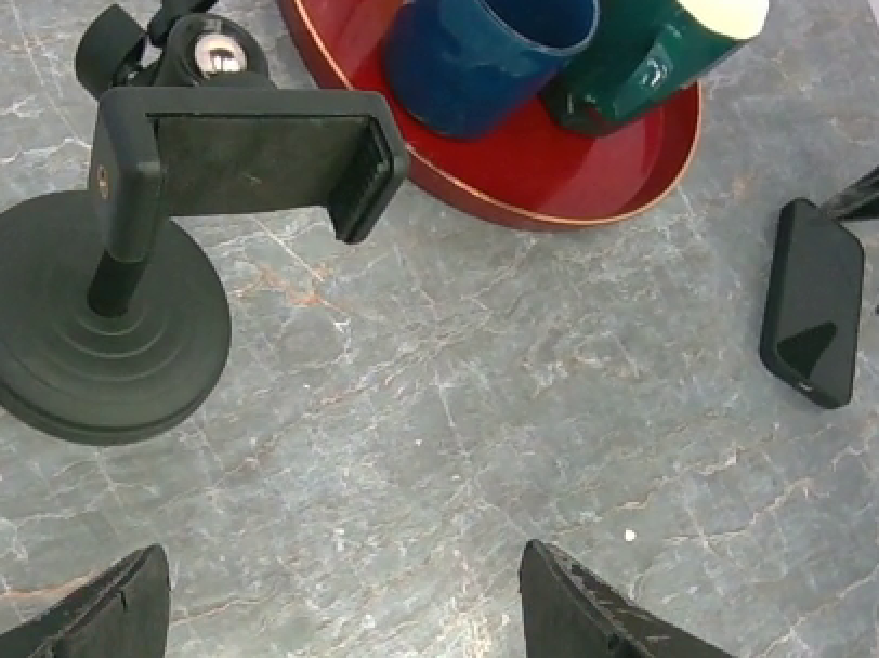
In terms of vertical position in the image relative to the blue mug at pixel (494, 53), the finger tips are further down.
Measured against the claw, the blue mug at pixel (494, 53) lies right.
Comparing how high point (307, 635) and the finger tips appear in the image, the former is lower.
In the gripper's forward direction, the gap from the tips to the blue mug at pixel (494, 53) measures 329 mm.
